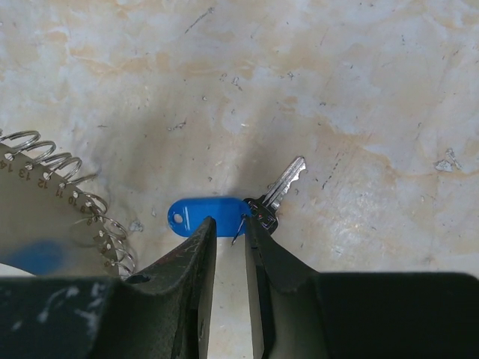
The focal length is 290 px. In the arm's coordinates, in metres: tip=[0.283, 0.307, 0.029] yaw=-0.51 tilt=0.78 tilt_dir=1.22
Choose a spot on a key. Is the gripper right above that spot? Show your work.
Key: at (263, 207)
Where the gripper would land: (235, 216)
Offset right in the image ≈ 0.015 m
Offset up in the image ≈ 0.005 m
Image right, in the arm's axes = (cos(yaw), sin(yaw)) = (cos(-0.51), sin(-0.51)) = (0.873, -0.488)
Image up, in the arm's axes = (-sin(yaw), cos(yaw)) = (0.488, 0.873)
Move = offset right × image right + offset up × image up = 0.015 × (0.873, -0.488) + 0.005 × (0.488, 0.873) = (0.016, -0.003) m
New position = tip + move = (0.283, 0.307) + (0.016, -0.003) = (0.299, 0.304) m
Distance to move = √(0.016² + (-0.003)²) = 0.016 m
Lined up (within 0.02 m)? 0.016 < 0.02, so yes
